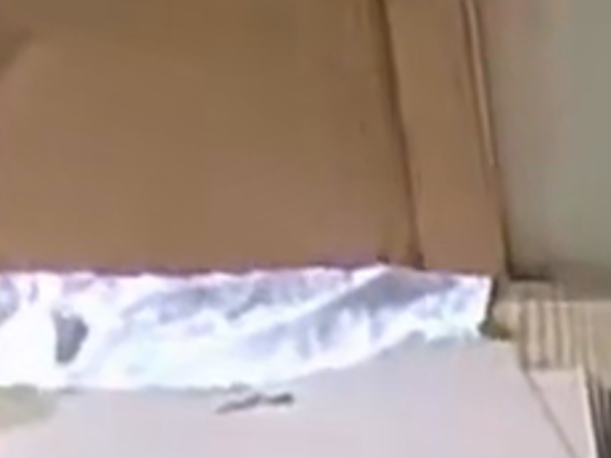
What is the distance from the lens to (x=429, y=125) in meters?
0.792

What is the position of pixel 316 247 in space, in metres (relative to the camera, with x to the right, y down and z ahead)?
(0.005, 0.008, 0.831)

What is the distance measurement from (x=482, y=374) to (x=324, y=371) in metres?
0.060

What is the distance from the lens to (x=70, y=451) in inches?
27.84

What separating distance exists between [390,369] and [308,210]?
104 millimetres

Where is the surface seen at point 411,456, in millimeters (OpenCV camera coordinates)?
(38, 81, 704)

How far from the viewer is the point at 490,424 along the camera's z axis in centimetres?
71.3

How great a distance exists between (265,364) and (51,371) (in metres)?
0.082

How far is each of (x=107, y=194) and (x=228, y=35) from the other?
9.1 centimetres

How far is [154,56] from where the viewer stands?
31.57 inches

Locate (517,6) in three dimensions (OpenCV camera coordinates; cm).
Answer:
(8.3, -8.7, 77.0)

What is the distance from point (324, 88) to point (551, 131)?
0.093 m

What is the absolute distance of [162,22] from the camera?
79.3cm

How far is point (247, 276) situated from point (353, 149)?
68 millimetres

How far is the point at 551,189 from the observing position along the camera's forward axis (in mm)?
801

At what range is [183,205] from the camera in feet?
2.741

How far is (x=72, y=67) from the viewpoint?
0.806 metres

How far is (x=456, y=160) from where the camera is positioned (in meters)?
0.799
